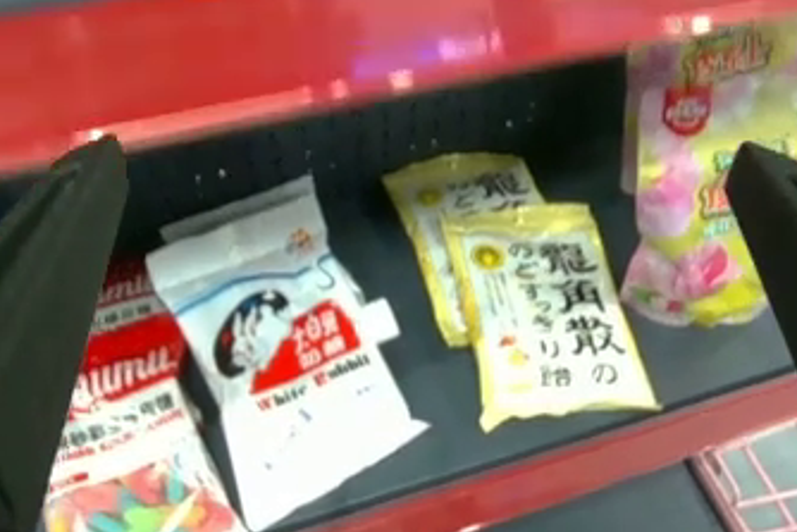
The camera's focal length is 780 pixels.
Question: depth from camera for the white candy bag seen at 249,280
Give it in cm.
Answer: The depth is 58.9 cm.

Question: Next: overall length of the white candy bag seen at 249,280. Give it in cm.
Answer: I'd put the white candy bag seen at 249,280 at 20.7 cm.

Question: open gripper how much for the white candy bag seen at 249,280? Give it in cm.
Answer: Around 11.8 cm, I'd say.

